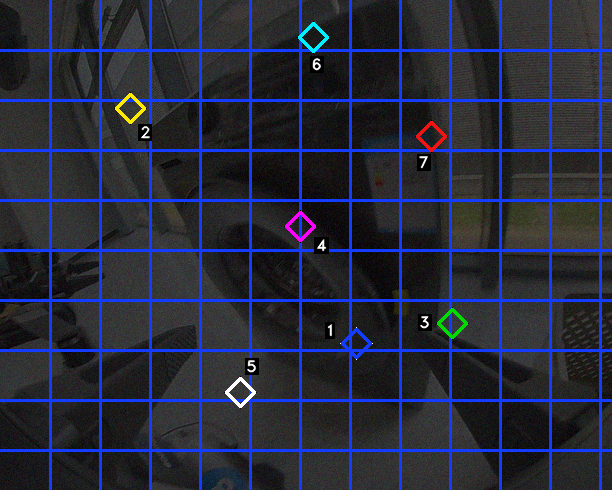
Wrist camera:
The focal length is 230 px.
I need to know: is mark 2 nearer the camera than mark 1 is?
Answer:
No.
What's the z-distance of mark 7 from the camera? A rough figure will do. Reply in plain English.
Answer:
Approximately 18 cm.
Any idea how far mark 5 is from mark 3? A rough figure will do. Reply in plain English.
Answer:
approx 77 cm
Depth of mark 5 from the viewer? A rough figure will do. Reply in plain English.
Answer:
Depth: 75 cm.
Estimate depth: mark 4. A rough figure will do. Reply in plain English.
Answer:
Approximately 27 cm.
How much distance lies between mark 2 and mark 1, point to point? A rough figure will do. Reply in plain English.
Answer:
Looks like 233 cm.
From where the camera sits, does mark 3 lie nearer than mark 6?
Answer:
No.
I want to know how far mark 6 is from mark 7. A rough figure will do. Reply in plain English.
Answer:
Just about 15 cm.
